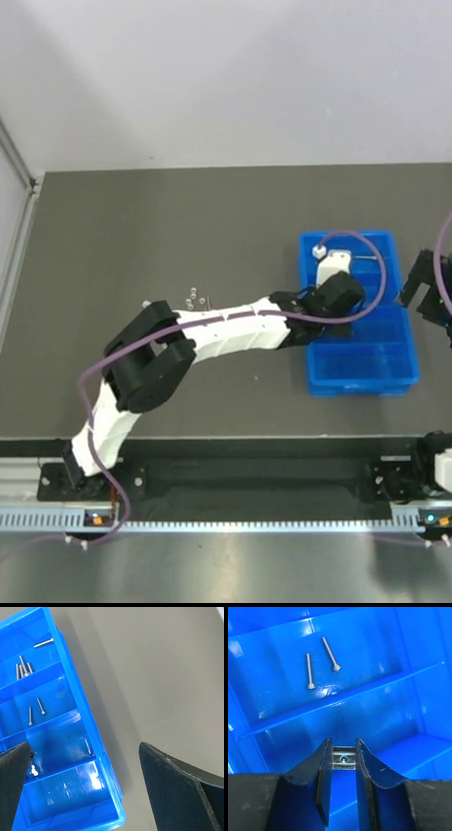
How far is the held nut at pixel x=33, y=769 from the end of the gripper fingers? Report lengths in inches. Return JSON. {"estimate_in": 9.2}
